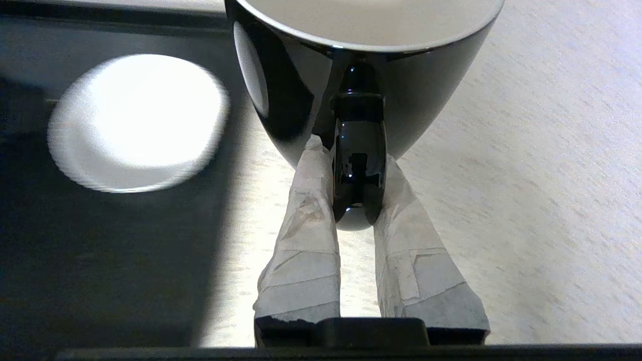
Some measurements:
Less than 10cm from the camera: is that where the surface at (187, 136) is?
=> no
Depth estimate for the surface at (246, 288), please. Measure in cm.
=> 17.8cm
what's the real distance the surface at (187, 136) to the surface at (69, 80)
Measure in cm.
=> 10.5cm
